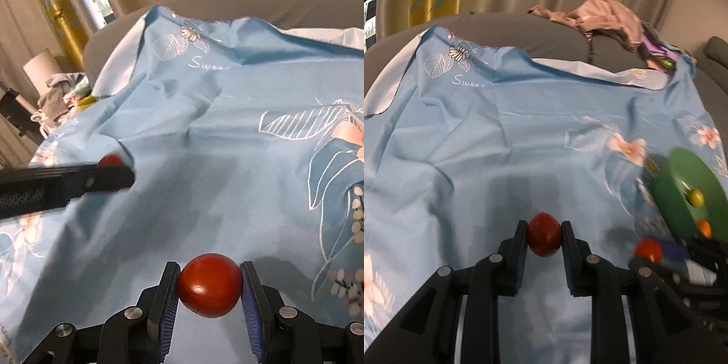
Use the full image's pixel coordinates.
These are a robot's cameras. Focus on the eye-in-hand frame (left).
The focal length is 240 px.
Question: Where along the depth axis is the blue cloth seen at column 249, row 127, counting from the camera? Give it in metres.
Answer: 0.239 metres.

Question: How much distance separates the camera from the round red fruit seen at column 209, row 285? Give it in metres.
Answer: 0.100 metres.

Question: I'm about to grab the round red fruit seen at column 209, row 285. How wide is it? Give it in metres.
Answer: 0.030 metres.

